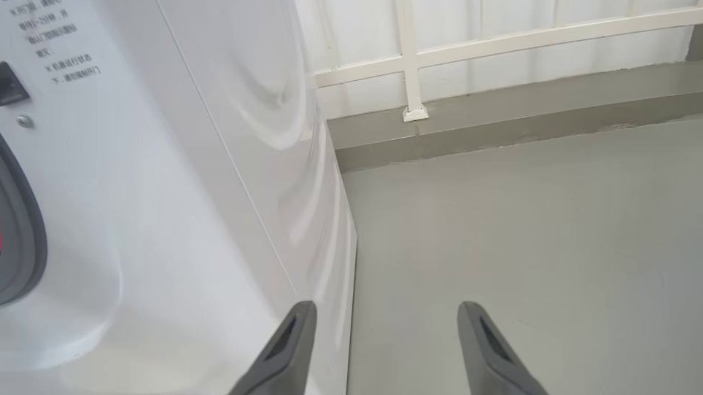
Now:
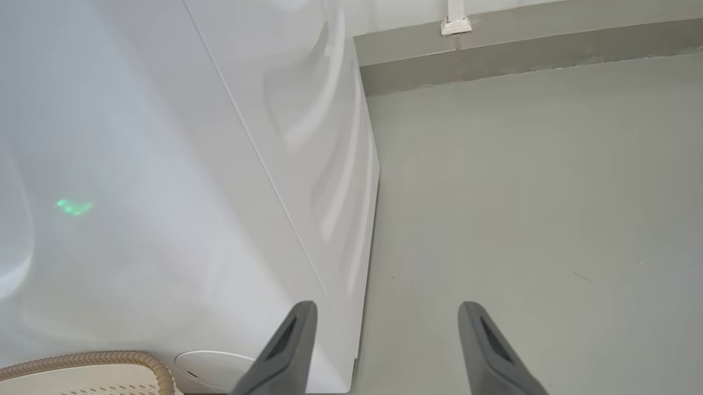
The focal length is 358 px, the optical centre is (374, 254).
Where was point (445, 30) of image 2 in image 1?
[406, 117]
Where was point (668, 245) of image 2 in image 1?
[586, 291]
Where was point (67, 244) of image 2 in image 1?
[141, 319]
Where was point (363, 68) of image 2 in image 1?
[339, 152]
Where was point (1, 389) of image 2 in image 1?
out of view
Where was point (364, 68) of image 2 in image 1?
[339, 152]
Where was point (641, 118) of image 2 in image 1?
[566, 187]
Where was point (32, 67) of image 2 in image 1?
[154, 223]
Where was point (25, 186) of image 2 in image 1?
[125, 283]
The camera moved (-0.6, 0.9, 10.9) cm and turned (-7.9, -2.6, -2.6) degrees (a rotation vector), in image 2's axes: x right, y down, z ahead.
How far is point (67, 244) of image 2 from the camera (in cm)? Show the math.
Match in image 1: (141, 319)
Lens distortion: small
Without the rotation = (141, 319) rotated by (7.9, 2.6, 2.6) degrees = (165, 258)
Disparity in x = 165 - 67 = 98 px
Pixels from centre = 165 - 374 = -209 px
Depth = (focal length * move right - pixels from centre * move ahead) / disparity = (358 * (-0.6) - (-209) * 10.9) / 98 = (-214.8 - (-2278.1)) / 98 = 2063.3 / 98 = 21.1 cm
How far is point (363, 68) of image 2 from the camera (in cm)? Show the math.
Match in image 1: (339, 152)
Lens distortion: small
Without the rotation = (339, 152) rotated by (7.9, 2.6, 2.6) degrees = (360, 95)
Disparity in y = 95 - 68 = 27 px
Pixels from centre = 95 - 254 = -159 px
Depth = (focal length * move down - pixels from centre * move ahead) / disparity = (358 * 0.9 - (-159) * 10.9) / 27 = (322.2 - (-1733.1)) / 27 = 2055.3 / 27 = 76.1 cm
